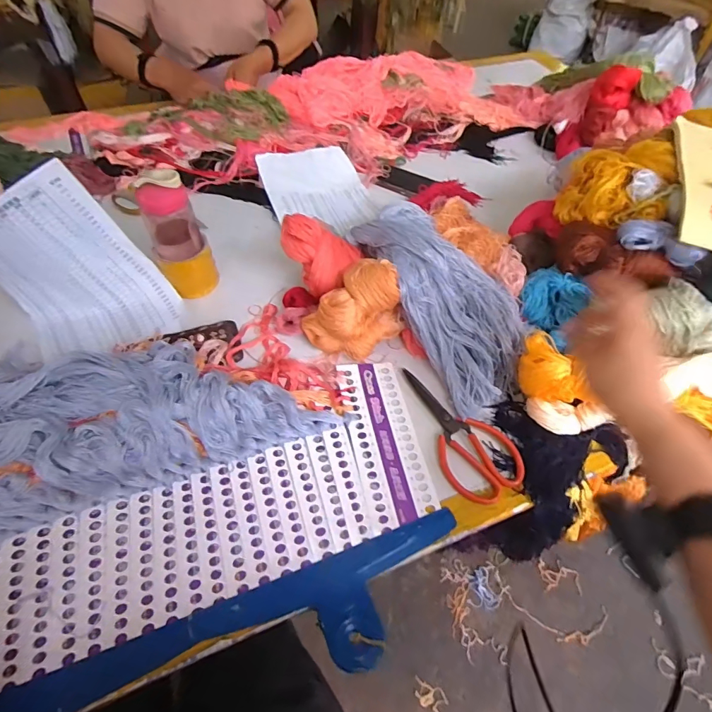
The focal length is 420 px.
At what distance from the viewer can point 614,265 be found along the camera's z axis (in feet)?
1.850

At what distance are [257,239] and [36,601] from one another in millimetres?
607

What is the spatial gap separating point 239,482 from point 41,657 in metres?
0.234

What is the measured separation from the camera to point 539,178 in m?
0.909

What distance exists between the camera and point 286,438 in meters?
0.529

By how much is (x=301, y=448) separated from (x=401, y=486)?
131 mm

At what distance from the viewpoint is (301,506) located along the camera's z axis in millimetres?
490

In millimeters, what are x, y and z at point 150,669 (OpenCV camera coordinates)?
(-193, 294, 394)

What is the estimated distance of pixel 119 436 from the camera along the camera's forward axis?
504 mm

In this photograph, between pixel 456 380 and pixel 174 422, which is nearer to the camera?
pixel 174 422

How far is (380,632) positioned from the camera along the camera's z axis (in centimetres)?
40.6

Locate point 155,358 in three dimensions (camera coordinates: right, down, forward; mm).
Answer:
(-265, 3, 555)

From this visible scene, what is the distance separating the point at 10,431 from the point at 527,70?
144.7cm

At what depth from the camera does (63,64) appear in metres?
1.488

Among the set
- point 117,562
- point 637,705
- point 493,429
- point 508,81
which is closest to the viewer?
point 117,562

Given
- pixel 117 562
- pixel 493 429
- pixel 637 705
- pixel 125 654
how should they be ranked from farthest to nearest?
1. pixel 637 705
2. pixel 493 429
3. pixel 117 562
4. pixel 125 654

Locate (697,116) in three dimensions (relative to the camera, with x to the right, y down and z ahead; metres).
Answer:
(0.540, -0.378, 0.665)

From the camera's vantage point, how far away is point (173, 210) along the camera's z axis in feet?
1.889

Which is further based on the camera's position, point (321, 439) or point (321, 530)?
point (321, 439)

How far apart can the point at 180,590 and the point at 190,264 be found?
0.440 metres

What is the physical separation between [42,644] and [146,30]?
1.272m

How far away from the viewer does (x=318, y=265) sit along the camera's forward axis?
0.609 metres

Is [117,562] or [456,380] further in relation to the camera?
[456,380]
